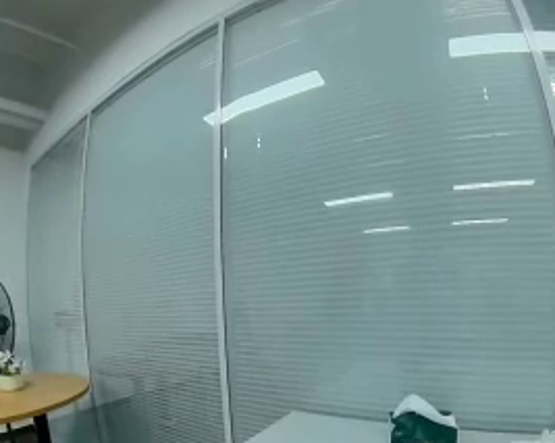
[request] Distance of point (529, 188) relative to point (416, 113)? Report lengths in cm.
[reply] 35.9 centimeters
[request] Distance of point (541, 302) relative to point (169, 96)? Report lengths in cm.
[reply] 158.9 centimeters
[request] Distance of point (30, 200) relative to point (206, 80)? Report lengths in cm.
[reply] 198.8 centimeters
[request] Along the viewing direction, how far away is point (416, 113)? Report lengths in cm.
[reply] 87.0 centimeters
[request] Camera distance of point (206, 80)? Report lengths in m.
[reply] 1.342 meters
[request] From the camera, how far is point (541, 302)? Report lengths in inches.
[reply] 23.7 inches
